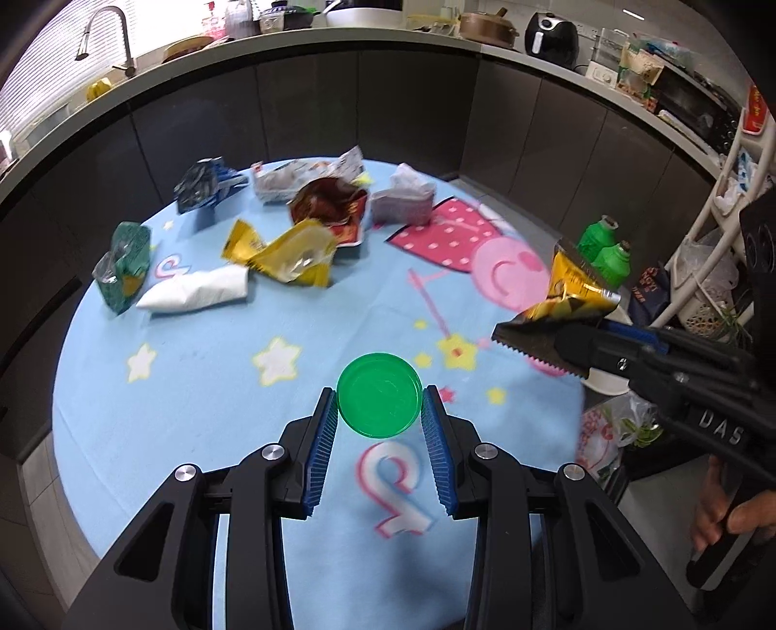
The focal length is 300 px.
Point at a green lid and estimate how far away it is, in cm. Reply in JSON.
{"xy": [378, 388], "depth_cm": 12.6}
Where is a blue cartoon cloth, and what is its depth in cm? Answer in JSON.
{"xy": [152, 394], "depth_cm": 18.6}
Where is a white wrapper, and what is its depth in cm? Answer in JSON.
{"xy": [189, 291], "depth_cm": 22.6}
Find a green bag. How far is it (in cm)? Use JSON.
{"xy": [130, 254], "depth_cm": 24.1}
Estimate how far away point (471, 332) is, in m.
0.228
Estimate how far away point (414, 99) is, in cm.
90.6
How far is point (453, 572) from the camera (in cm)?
12.9
